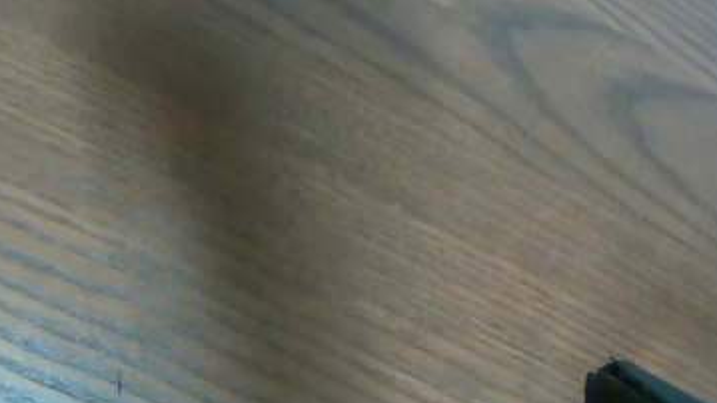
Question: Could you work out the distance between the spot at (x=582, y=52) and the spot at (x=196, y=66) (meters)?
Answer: 0.214 meters

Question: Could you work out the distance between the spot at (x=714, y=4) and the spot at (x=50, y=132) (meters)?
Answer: 0.384 meters

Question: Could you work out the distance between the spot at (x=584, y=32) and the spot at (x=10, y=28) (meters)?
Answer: 0.296 meters

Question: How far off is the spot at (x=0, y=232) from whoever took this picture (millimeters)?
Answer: 250 millimeters

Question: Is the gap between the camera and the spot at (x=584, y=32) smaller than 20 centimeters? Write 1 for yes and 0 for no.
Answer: 0

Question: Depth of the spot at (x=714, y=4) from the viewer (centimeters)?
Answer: 41.2 centimeters

